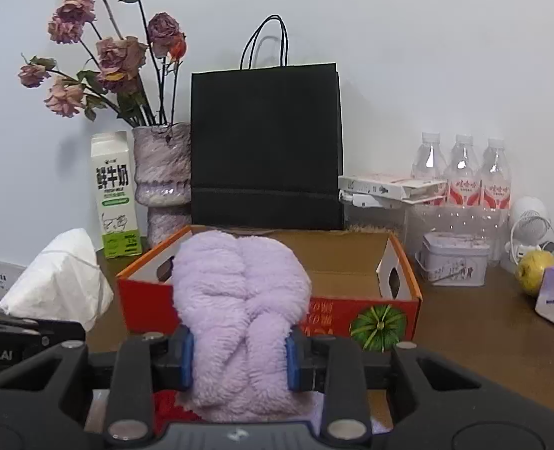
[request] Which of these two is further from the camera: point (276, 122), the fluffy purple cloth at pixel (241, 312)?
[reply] Checking point (276, 122) against the fluffy purple cloth at pixel (241, 312), the farther from the camera turns out to be point (276, 122).
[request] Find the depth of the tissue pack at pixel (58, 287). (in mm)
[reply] The z-distance from the camera to the tissue pack at pixel (58, 287) is 183 millimeters.
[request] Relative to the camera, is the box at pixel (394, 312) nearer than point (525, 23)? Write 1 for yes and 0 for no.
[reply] 1
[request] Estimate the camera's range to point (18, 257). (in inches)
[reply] The distance between the lens and point (18, 257) is 39.4 inches.
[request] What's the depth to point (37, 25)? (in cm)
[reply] Along the camera's viewing axis, point (37, 25) is 76.8 centimeters out.
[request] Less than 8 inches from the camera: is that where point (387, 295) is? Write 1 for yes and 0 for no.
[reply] 0
